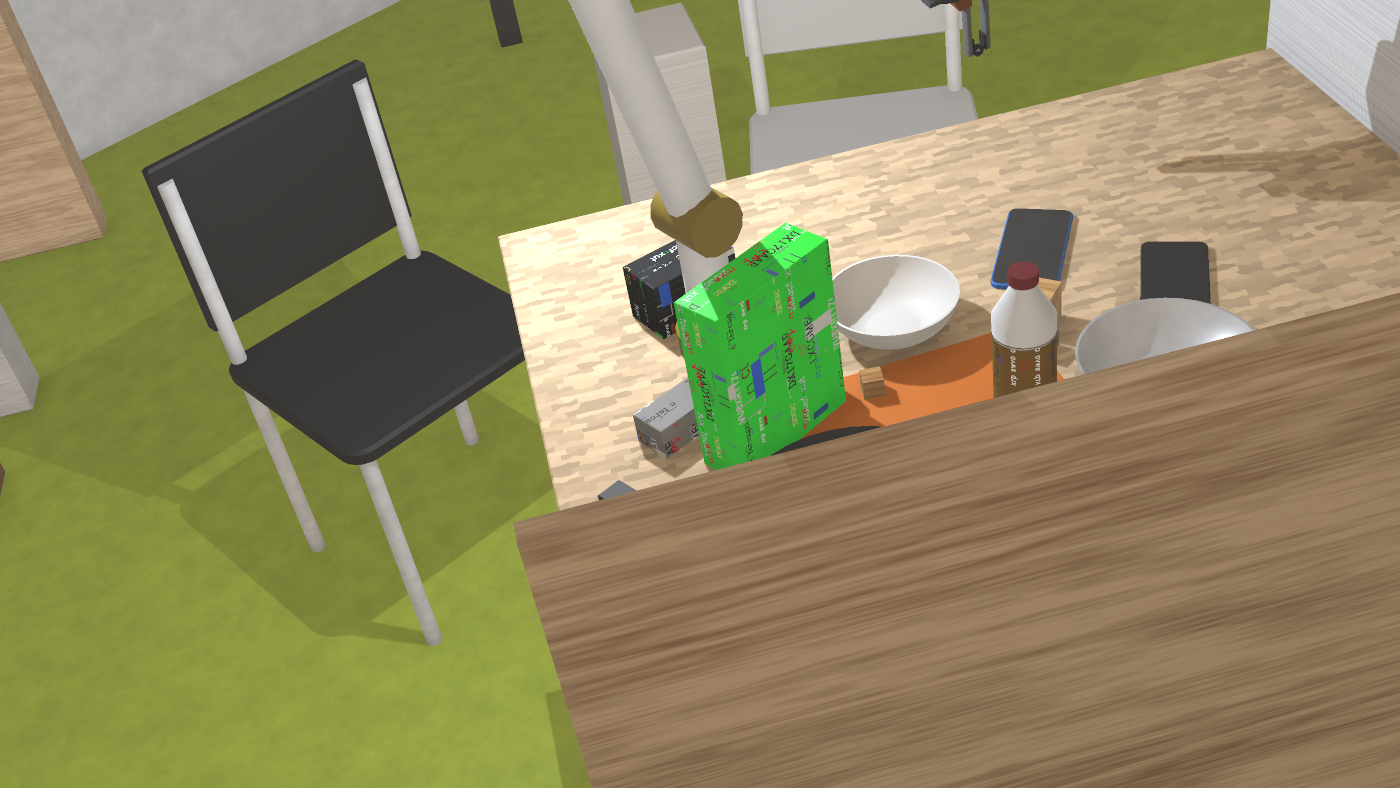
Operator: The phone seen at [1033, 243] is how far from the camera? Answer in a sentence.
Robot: It's about 1.83 m away.
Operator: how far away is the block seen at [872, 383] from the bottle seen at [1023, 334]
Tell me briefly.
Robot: 0.20 m or so.
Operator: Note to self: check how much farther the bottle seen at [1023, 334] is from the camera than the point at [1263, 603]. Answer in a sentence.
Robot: My estimate is 0.42 m.
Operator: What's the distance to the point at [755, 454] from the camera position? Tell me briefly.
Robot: About 1.58 m.
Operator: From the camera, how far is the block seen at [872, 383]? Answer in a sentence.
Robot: The depth is 1.65 m.
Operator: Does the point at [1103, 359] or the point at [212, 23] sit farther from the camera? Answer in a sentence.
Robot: The point at [212, 23] is further away.
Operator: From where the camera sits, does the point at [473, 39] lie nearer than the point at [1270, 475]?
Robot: No.
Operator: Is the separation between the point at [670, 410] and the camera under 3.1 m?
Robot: Yes.
